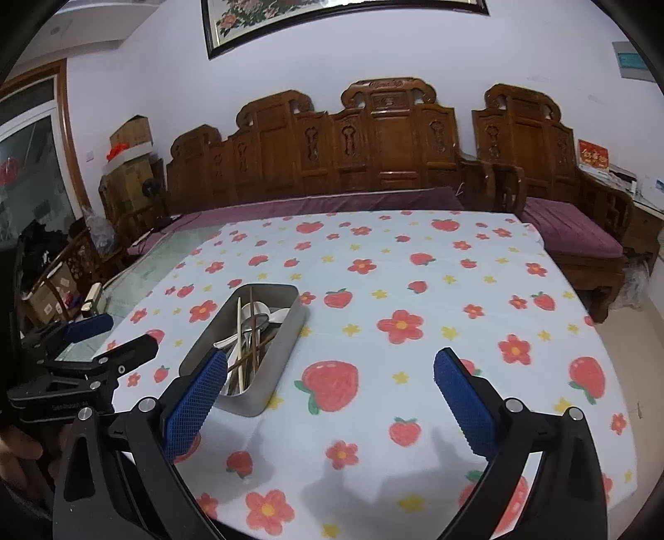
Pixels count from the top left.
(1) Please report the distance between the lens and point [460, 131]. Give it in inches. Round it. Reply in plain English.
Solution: The distance between the lens and point [460, 131] is 43in.
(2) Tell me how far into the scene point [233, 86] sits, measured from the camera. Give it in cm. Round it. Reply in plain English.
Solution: Point [233, 86] is at a depth of 125cm.
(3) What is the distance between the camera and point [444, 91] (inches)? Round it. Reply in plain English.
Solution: The range from the camera to point [444, 91] is 39in.
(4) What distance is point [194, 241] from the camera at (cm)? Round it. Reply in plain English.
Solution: Point [194, 241] has a depth from the camera of 85cm.
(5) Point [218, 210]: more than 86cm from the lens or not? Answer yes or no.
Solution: yes
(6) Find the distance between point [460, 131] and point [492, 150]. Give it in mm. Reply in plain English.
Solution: Measured point to point, point [460, 131] and point [492, 150] are 206mm apart.
